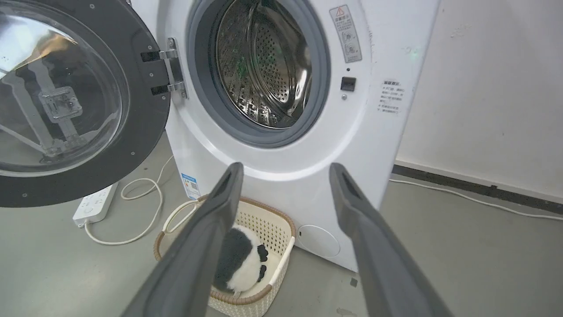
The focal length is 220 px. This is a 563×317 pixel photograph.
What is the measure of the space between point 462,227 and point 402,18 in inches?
28.71

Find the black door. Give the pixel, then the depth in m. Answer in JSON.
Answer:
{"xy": [136, 145], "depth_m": 0.509}

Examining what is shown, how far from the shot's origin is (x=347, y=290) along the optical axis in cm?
53.2

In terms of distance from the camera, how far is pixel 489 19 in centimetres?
57.0

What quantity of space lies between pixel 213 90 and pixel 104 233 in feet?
1.98

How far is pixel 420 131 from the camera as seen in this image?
793mm

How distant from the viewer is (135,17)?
41.9cm

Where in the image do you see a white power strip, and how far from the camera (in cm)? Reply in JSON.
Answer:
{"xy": [95, 205], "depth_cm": 76.4}

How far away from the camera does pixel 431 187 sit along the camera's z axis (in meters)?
0.84

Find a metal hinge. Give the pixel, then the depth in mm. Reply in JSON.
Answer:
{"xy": [169, 66], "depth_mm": 506}

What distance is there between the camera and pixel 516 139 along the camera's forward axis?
26.19 inches

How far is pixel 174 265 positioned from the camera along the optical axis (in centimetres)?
5.9

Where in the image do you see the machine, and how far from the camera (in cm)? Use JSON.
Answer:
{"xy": [374, 131], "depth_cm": 34.6}

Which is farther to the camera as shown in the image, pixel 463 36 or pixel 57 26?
pixel 463 36

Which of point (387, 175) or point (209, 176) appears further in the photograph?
point (209, 176)

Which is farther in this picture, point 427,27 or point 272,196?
point 272,196

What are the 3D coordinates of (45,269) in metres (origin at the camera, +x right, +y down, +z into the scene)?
(-0.678, 0.329, 0.579)

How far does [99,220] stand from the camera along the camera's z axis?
737 millimetres

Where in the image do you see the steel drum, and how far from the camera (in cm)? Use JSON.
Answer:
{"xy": [264, 66], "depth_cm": 71.9}

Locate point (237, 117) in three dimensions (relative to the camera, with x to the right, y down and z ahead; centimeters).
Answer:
(-11.2, -10.3, 57.6)

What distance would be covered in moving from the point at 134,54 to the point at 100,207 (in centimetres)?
61.2

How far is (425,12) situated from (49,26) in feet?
1.88
